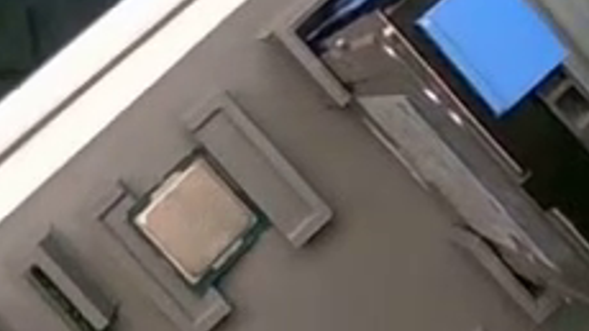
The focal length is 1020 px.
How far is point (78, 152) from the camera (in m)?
0.353
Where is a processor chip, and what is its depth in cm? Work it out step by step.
Location: (195, 216)
Endpoints: (162, 183), (233, 258)
Size in the image = √((233 - 162)² + (258 - 183)²) = 103 px
Physical size ≈ 3.5 cm
Depth = focal length · physical size / size in the image = 1020 · 3.5 / 103 = 34.7 cm
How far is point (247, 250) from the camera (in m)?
0.351
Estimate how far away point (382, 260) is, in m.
0.354
